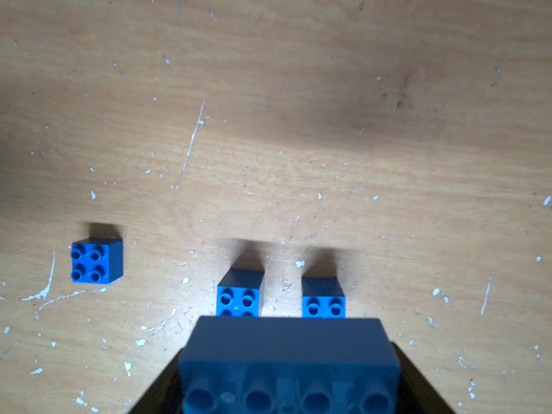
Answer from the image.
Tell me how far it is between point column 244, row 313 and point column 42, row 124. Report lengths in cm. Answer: 23.1 cm.
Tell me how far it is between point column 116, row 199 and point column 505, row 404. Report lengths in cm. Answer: 37.8 cm.
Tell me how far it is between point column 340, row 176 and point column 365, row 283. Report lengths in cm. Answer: 8.7 cm.
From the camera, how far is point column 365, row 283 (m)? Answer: 0.231 m.
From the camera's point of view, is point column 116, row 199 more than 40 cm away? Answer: No.
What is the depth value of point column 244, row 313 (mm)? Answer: 200 mm.
